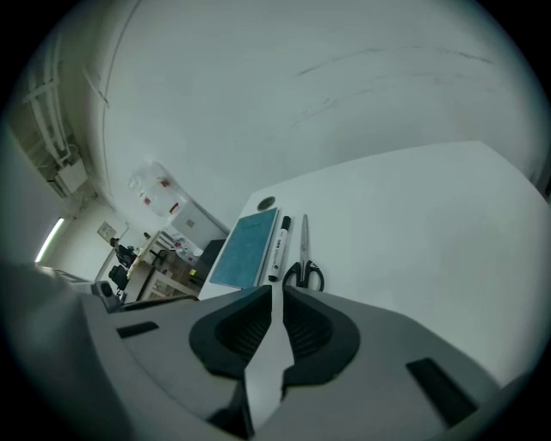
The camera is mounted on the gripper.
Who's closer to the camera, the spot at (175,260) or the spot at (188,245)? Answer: spot at (188,245)
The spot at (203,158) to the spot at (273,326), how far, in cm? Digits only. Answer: 87.2
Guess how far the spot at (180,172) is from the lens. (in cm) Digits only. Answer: 82.3
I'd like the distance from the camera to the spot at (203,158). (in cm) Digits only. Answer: 68.9
